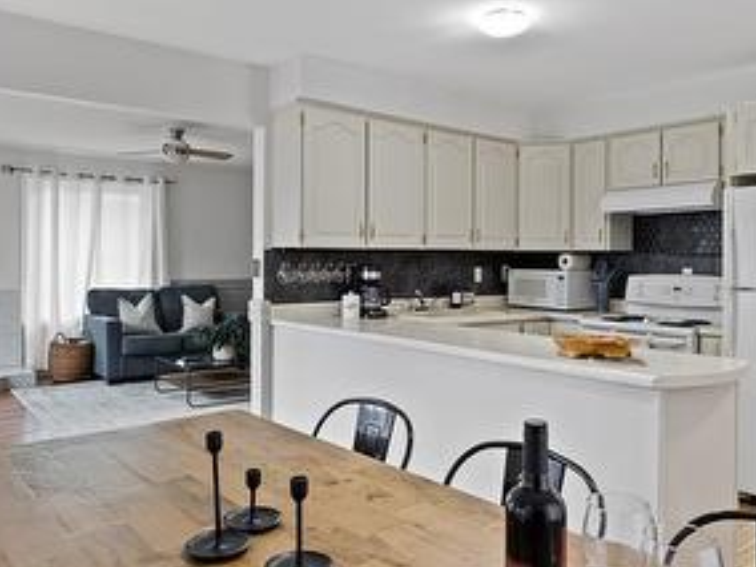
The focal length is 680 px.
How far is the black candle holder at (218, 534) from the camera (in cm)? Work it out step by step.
Endpoints: (221, 430), (196, 563)
Real span ≈ 23.9 cm
Span in pixels = √((221 − 196)² + (563 − 430)²) = 135 px
Depth = focal length × real span / span in pixels = 680 × 23.9 / 135 = 120.4 cm
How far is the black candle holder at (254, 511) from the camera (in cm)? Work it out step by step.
Endpoints: (254, 467), (254, 535)
Real span ≈ 13.3 cm
Span in pixels = 535 − 467 = 68 px
Depth = focal length × real span / span in pixels = 680 × 13.3 / 68 = 133.0 cm
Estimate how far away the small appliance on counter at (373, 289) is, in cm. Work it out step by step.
Endpoints: (370, 265), (375, 318)
Real span ≈ 33.8 cm
Span in pixels = √((375 − 370)² + (318 − 265)²) = 53 px
Depth = focal length × real span / span in pixels = 680 × 33.8 / 53 = 433.7 cm
